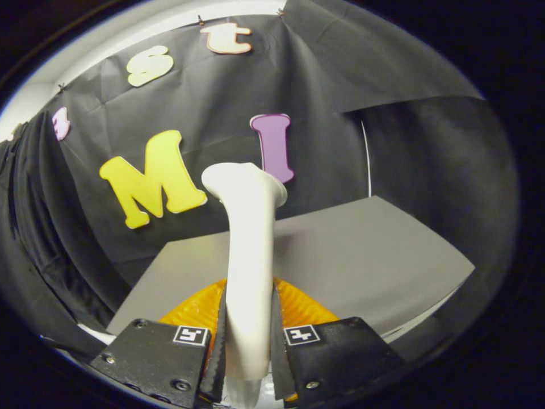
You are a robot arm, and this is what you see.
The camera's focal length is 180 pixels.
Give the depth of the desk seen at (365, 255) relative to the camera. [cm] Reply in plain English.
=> The desk seen at (365, 255) lies at roughly 22.8cm from the camera.
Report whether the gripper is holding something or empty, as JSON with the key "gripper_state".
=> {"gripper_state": "holding something"}
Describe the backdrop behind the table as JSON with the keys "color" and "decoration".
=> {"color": "black", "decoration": "colorful cut-out letters"}
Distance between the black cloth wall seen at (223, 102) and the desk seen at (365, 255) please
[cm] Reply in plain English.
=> The Euclidean distance from the black cloth wall seen at (223, 102) to the desk seen at (365, 255) measures 59.7cm.
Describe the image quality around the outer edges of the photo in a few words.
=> Dark, with heavy fisheye vignetting
